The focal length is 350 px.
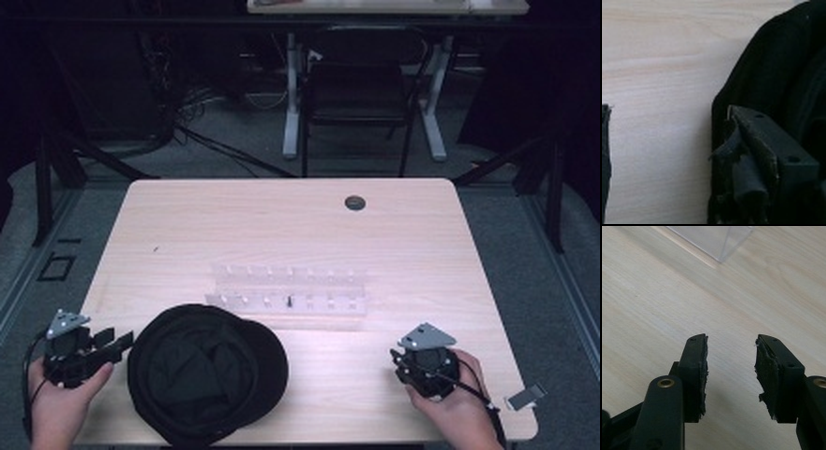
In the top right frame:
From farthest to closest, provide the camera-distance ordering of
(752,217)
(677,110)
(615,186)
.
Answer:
1. (677,110)
2. (615,186)
3. (752,217)

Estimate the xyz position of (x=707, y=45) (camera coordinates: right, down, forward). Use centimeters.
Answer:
(-0.5, -4.0, 21.3)

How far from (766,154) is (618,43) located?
13.6 cm

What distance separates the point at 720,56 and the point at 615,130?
0.266 feet

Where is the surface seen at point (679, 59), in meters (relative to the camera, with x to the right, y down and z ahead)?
(-0.021, -0.030, 0.200)

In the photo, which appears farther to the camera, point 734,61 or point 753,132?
point 734,61

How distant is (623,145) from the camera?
0.162 m

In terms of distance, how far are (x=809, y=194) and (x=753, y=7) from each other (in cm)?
18.8

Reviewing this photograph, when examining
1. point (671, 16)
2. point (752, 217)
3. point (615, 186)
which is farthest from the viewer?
point (671, 16)

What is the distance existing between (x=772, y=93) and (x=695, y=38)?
8.1 centimetres

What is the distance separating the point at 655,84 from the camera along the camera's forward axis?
18.6 centimetres

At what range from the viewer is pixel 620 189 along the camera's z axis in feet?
0.494

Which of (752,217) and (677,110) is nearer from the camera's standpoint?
(752,217)

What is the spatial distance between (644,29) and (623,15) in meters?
0.016

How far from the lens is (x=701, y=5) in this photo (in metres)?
0.230

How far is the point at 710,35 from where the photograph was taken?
21.8cm

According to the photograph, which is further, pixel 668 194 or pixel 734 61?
pixel 734 61

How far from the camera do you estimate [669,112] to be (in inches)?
7.08

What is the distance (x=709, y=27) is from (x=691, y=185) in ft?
0.344

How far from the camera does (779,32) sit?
0.161 metres

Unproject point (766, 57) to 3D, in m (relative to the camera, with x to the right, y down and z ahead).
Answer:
(0.021, -0.023, 0.154)

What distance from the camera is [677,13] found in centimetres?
22.0

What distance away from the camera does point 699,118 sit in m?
0.184
